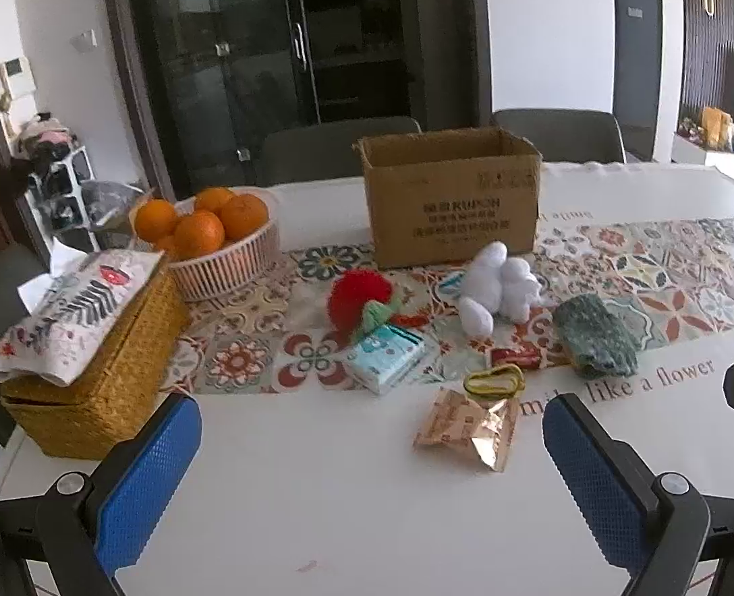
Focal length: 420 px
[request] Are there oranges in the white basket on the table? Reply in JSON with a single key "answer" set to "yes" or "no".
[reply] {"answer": "yes"}
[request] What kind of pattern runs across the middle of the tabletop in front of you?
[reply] Colourful floral tile pattern
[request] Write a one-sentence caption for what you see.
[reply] A gripper reaches over a dining table scattered with small items, with a cardboard box and baskets around them.
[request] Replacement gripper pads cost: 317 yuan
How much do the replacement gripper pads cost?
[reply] 317 yuan
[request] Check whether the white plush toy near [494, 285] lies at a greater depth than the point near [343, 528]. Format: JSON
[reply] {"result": true}
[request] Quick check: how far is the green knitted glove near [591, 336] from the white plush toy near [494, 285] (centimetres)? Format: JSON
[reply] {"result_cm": 12.5}
